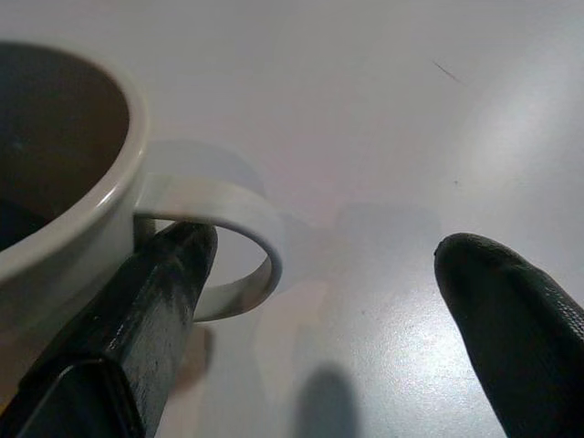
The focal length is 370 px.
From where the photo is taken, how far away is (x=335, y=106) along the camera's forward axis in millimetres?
222

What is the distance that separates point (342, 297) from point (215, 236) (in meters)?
0.063

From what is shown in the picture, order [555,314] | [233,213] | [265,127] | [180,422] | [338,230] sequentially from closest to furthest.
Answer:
1. [555,314]
2. [233,213]
3. [180,422]
4. [338,230]
5. [265,127]

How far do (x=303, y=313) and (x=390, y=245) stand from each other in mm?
50

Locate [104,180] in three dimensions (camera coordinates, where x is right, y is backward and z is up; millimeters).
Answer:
(-36, -69, 7)

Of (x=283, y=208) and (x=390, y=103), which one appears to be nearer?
(x=283, y=208)

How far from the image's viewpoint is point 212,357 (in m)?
0.124

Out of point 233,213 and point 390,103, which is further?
point 390,103

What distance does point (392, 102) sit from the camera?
229 millimetres

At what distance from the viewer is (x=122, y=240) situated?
0.254ft

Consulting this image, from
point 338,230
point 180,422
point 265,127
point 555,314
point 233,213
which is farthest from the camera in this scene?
point 265,127

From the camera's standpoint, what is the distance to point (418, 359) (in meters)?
0.130

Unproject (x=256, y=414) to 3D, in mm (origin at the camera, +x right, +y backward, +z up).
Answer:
(-13, -115, -62)

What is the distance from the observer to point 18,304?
0.207 ft

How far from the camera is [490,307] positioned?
0.079 metres

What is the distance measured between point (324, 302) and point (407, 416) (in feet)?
0.153

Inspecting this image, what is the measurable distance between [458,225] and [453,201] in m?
0.014

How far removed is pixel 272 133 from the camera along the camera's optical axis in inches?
7.95

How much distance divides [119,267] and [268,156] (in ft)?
0.413

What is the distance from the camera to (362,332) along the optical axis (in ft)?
0.445

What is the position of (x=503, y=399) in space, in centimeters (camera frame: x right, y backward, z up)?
(4.1, -7.4, -3.6)

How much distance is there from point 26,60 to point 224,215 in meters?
0.068

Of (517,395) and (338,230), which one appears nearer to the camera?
(517,395)
